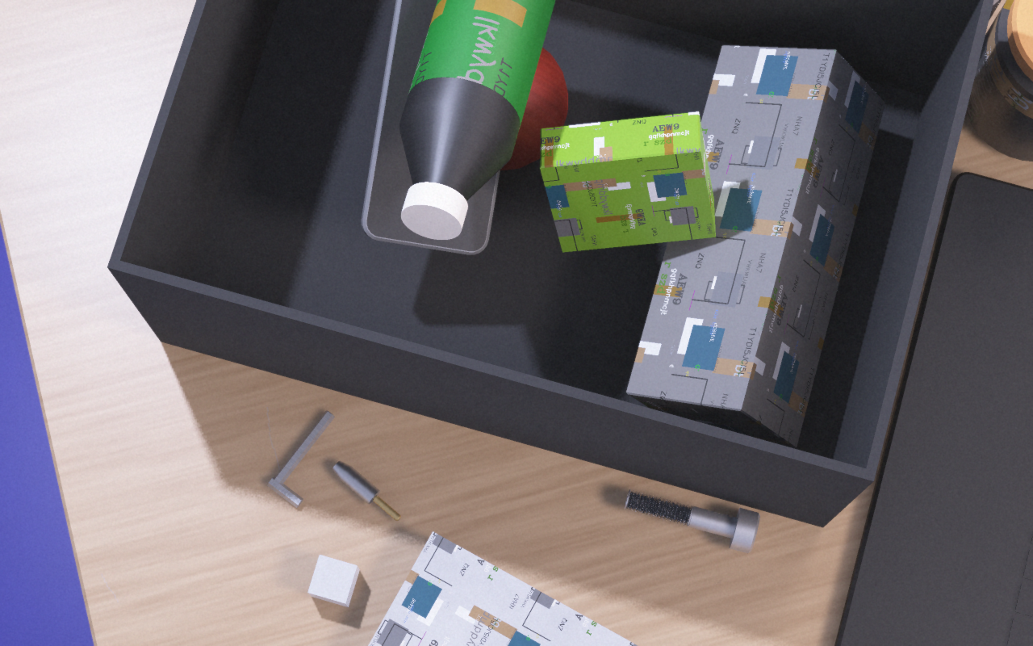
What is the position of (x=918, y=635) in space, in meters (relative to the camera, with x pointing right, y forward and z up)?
(0.216, 1.186, -0.167)

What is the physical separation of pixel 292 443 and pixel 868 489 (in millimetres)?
318

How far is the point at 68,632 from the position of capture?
1871 mm

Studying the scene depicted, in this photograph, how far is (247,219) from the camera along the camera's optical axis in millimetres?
1244

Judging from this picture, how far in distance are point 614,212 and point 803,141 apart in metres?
0.11

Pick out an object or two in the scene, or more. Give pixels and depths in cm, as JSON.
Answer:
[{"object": "box", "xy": [766, 246], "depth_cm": 114.9}]

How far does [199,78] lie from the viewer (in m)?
1.13

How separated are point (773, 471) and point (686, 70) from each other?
27.9 cm

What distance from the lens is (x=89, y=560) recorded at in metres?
1.20

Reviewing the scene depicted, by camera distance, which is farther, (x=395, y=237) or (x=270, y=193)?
(x=270, y=193)

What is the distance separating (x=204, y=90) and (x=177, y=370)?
0.17 metres

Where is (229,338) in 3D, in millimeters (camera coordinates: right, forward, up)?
(-150, 1160, -8)

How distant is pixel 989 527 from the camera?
3.932 feet

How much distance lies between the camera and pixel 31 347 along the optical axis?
123.0 cm

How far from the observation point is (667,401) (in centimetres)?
115.5

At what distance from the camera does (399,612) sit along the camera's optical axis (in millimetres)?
1176
